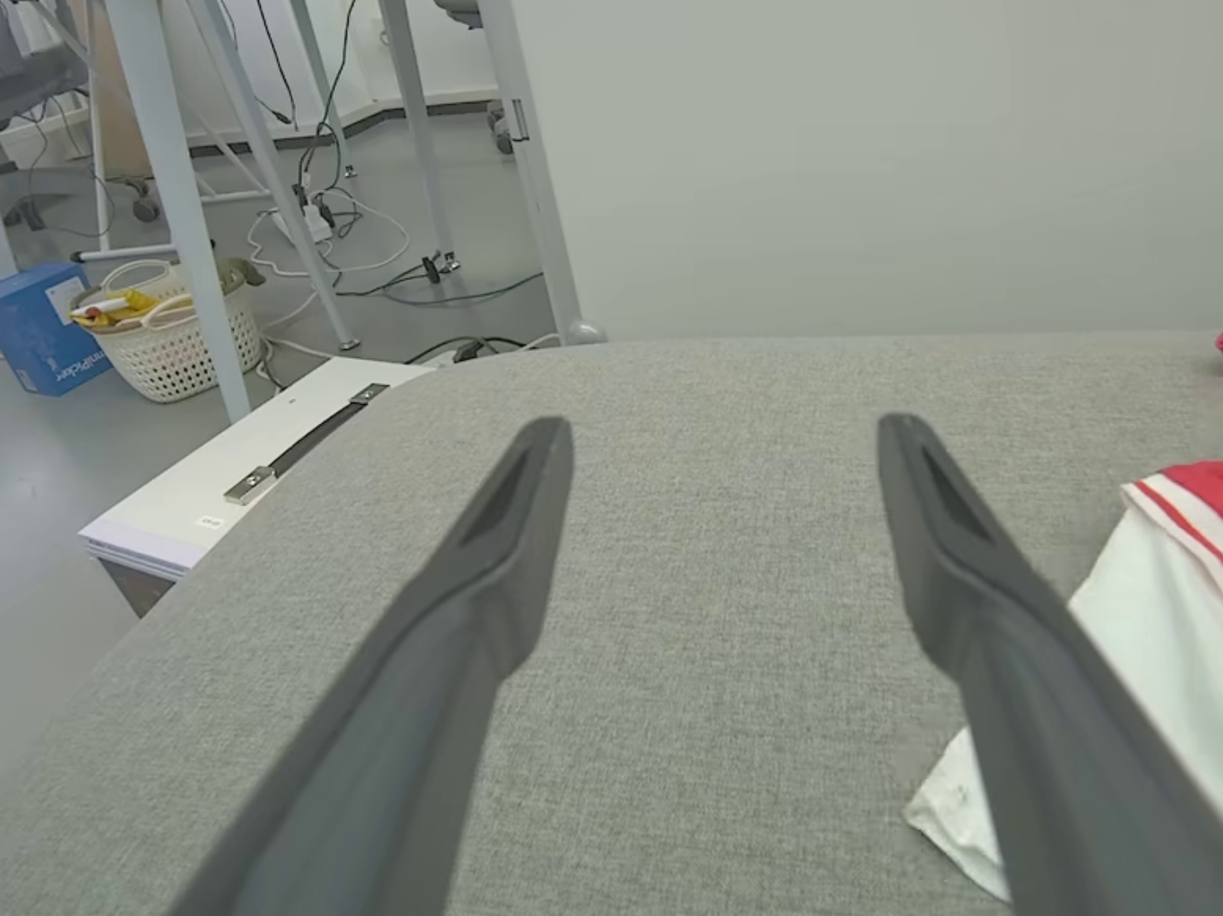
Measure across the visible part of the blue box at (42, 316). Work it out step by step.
True size ≈ 20.7 cm
Endpoints: (21, 273), (76, 384)
Size in the image = √((76 − 21)² + (384 − 273)²) = 124 px
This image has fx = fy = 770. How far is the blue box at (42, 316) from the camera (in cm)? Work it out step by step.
Depth = focal length × true size ÷ size in the image = 770 × 20.7 ÷ 124 = 128.5 cm
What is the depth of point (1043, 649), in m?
0.069
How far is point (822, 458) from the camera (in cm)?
32.0
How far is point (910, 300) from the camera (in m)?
0.648
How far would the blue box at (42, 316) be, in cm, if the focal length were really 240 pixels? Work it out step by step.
Depth = focal length × true size ÷ size in the image = 240 × 20.7 ÷ 124 = 40.1 cm
